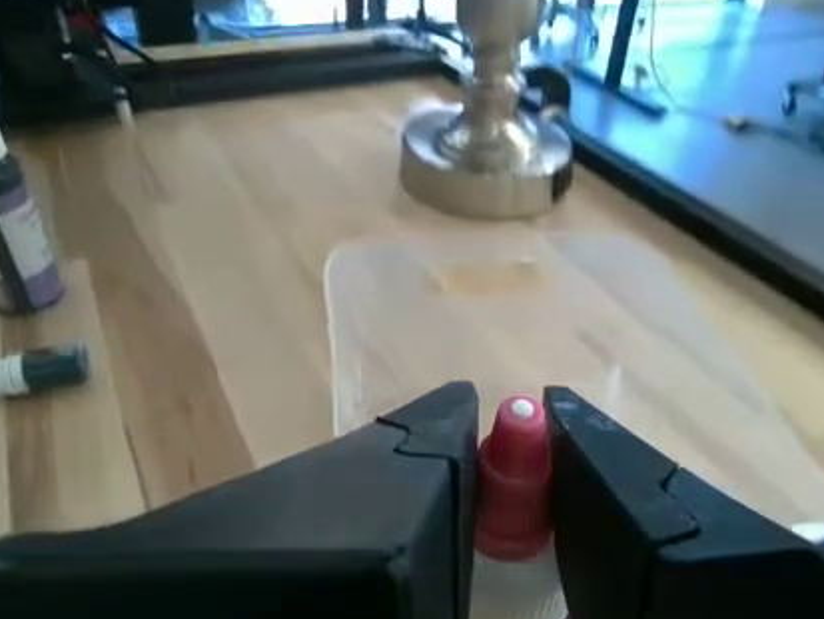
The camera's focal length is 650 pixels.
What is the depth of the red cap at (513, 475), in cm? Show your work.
Real span ≈ 2.3 cm
Edge pixels: (513, 396), (513, 560)
Span in the image = 560 - 396 = 164 px
Distance = focal length · real span / span in the image = 650 · 2.3 / 164 = 9.1 cm
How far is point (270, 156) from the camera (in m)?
0.497
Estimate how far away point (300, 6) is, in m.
3.173
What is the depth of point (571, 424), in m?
0.088
